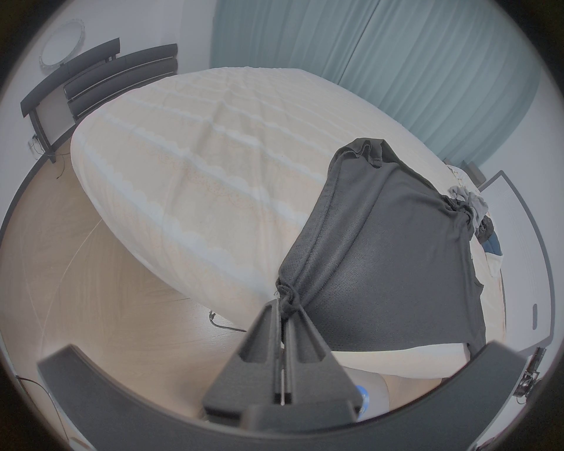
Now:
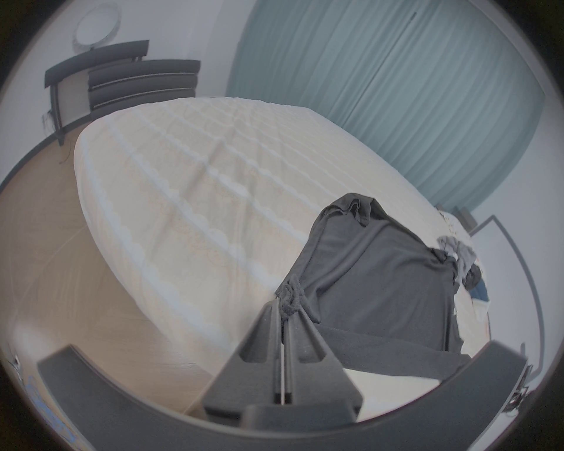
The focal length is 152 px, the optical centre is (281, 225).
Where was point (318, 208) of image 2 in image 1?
[330, 153]
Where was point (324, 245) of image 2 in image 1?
[343, 186]
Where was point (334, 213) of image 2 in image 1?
[348, 155]
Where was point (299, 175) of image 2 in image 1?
[305, 125]
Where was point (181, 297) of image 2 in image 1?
[209, 244]
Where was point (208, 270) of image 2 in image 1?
[233, 213]
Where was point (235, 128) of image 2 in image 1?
[231, 91]
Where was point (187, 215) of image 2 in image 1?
[202, 167]
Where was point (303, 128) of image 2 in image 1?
[299, 86]
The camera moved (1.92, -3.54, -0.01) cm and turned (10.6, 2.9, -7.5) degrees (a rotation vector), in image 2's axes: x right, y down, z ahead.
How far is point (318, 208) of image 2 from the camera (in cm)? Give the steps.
Match in image 1: (330, 153)
Lens distortion: too large to triangulate
Depth ≈ 25.4 cm
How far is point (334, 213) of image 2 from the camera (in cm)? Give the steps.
Match in image 1: (348, 155)
Lens distortion: too large to triangulate
Depth ≈ 25.3 cm
